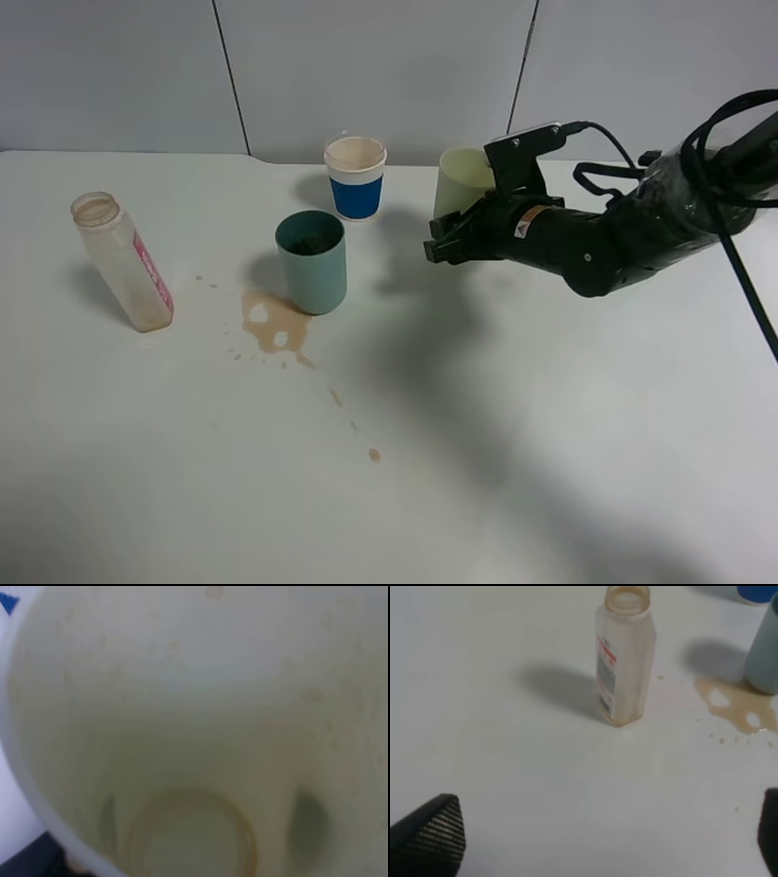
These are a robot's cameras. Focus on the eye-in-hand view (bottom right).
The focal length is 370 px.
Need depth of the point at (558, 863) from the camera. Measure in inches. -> The depth is 11.8 inches.
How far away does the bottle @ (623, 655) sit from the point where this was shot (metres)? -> Approximately 0.311 metres.
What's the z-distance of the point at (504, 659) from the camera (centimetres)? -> Somewhere near 46.1 centimetres.
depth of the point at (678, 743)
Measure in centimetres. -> 37.4 centimetres or so.
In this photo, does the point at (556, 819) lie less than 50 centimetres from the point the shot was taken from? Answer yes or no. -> Yes.
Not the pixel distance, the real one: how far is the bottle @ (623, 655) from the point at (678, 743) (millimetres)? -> Roughly 118 millimetres.
